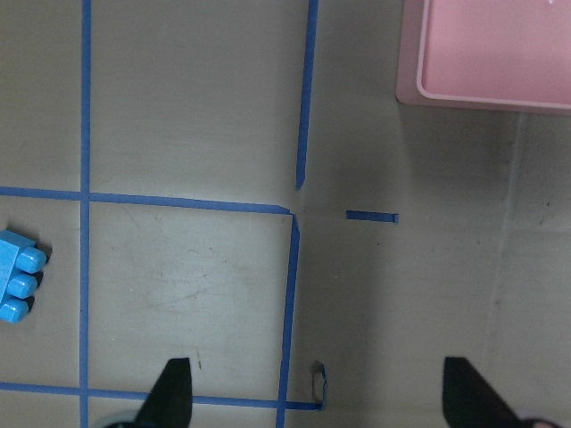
* **camera-to-blue block located at (17, 275) distance:** 17.8 inches
* **the blue block located at (17, 275) left-right offset from the jaws:** Left: 12.2 inches
